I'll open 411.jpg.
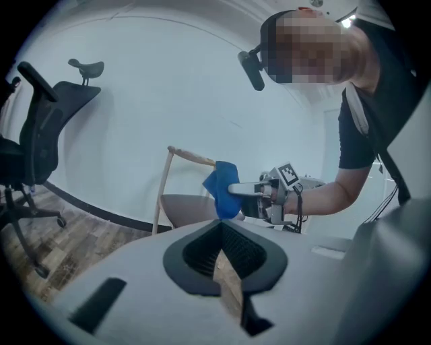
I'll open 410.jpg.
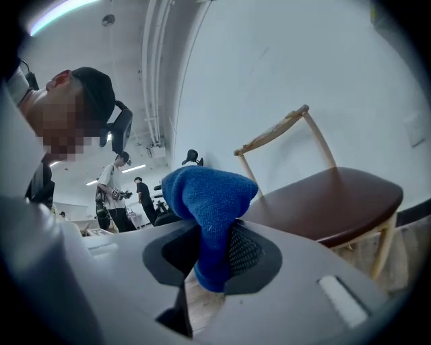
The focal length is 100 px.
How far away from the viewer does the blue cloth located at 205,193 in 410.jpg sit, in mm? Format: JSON {"value_mm": 85}
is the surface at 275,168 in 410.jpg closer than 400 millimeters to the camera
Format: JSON {"value": false}
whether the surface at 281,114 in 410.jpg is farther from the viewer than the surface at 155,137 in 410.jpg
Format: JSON {"value": false}
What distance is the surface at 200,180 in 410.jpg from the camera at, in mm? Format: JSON {"value_mm": 91}
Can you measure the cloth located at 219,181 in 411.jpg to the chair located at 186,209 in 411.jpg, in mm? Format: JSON {"value_mm": 306}
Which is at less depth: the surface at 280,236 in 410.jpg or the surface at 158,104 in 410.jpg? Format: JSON {"value": "surface at 280,236 in 410.jpg"}
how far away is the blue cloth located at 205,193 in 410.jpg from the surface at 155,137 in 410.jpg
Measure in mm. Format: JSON {"value_mm": 3654}
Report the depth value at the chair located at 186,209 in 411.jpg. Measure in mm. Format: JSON {"value_mm": 446}
